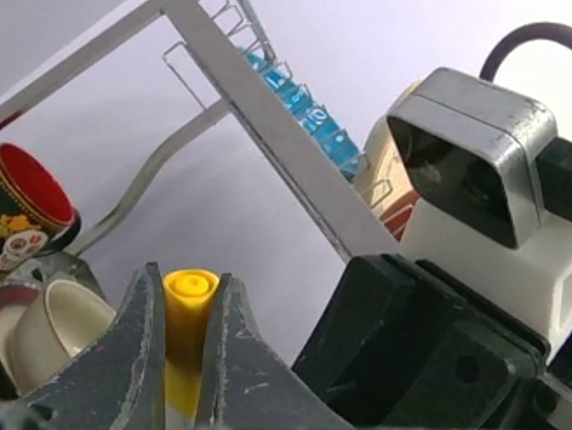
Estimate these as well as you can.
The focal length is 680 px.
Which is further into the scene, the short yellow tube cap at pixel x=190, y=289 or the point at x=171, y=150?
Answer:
the point at x=171, y=150
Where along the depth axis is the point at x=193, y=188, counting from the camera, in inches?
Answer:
36.8 in
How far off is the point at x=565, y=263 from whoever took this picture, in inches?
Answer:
7.5 in
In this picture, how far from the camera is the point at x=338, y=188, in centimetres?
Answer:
51.0 cm
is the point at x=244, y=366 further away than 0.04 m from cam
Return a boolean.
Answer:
true
